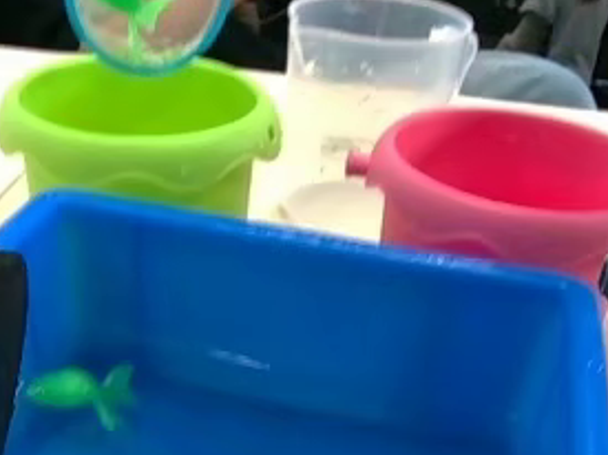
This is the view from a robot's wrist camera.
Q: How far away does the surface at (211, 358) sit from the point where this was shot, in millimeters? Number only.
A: 313
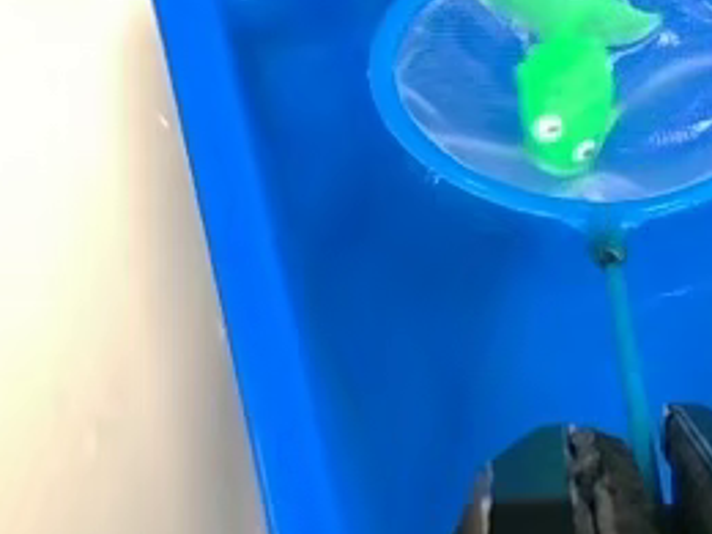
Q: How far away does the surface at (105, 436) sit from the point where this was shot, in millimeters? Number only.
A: 222
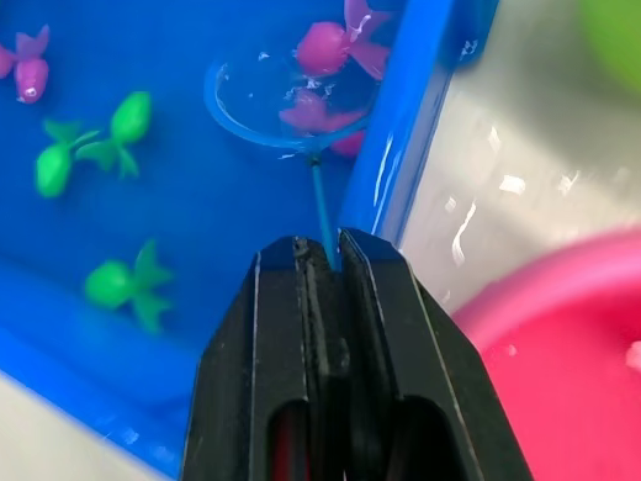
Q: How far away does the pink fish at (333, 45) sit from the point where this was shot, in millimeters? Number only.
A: 178
